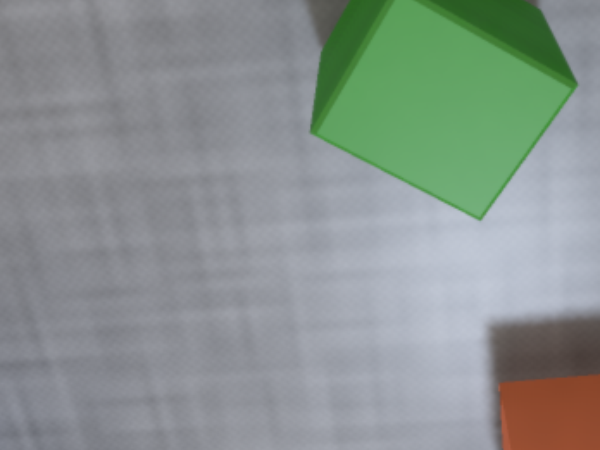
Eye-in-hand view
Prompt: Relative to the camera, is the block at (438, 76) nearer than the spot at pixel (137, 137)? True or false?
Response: True

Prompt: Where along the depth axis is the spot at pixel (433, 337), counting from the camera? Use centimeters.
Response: 22.9 cm

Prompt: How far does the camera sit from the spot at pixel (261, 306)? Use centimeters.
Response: 22.8 cm

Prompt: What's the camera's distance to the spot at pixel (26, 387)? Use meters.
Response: 0.244 m

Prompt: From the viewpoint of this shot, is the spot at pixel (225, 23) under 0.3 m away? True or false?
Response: True

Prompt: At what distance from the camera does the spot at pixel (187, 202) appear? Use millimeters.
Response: 216 mm

